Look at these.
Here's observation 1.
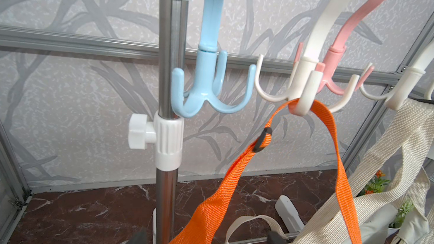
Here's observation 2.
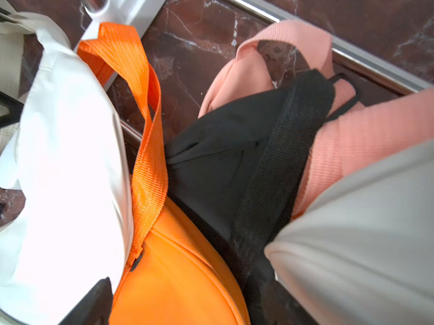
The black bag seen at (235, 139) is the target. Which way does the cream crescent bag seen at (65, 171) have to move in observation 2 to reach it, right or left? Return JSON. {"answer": "right"}
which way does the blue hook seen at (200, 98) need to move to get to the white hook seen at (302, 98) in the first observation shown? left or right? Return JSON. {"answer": "right"}
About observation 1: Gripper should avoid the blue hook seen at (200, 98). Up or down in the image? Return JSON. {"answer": "down"}
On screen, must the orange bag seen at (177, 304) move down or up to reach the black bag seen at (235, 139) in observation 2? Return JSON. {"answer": "up"}
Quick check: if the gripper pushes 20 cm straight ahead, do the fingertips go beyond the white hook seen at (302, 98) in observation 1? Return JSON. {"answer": true}
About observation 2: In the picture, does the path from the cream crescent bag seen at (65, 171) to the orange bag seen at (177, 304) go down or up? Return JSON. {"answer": "down"}
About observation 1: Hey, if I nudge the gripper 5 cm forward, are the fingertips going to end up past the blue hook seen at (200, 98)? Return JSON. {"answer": false}
